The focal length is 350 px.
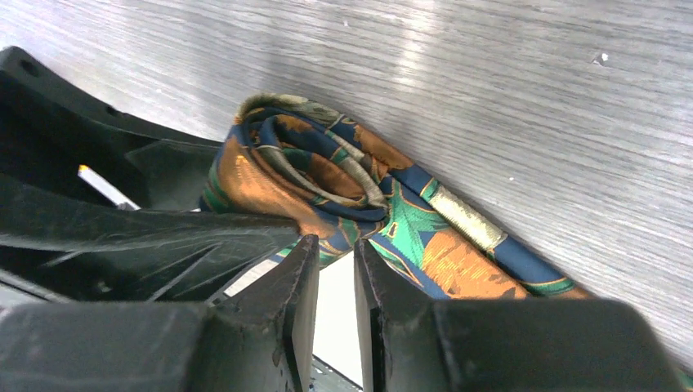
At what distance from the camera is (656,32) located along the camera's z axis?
0.102 metres

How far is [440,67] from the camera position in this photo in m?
0.140

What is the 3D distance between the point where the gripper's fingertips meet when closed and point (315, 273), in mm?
19

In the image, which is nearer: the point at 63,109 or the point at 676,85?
the point at 676,85

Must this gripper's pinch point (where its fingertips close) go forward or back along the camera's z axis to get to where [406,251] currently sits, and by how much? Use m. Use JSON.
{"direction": "forward", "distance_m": 0.026}

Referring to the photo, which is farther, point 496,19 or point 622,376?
point 496,19

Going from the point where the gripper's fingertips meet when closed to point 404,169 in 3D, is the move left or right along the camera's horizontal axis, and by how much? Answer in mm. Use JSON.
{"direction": "right", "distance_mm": 32}

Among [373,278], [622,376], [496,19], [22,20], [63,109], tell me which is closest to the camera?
[622,376]

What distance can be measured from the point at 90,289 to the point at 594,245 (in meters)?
0.196

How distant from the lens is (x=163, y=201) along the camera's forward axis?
0.189 meters

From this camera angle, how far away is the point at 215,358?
38 mm

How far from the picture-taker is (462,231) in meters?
0.164

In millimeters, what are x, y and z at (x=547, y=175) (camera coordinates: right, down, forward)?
(81, -10, 138)

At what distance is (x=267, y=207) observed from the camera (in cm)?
15.3

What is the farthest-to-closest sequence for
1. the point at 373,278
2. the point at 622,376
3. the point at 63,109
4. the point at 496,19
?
the point at 63,109 → the point at 496,19 → the point at 373,278 → the point at 622,376

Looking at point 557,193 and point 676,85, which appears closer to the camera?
point 676,85

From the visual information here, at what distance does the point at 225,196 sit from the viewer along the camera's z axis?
0.156 meters

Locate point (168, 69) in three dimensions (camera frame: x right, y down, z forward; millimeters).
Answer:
(-116, -88, 235)

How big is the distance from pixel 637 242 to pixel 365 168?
0.367ft

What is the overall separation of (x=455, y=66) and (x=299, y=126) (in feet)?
0.232

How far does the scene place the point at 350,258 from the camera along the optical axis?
233mm

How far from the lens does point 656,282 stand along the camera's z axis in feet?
0.448

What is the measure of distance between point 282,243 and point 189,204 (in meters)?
0.067

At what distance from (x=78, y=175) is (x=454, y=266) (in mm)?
178

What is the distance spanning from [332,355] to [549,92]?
27.8 centimetres

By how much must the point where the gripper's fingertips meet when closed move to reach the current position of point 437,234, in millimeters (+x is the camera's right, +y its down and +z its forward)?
(48, -2, 18)

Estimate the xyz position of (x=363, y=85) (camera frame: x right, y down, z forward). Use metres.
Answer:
(0.010, -0.053, 0.162)
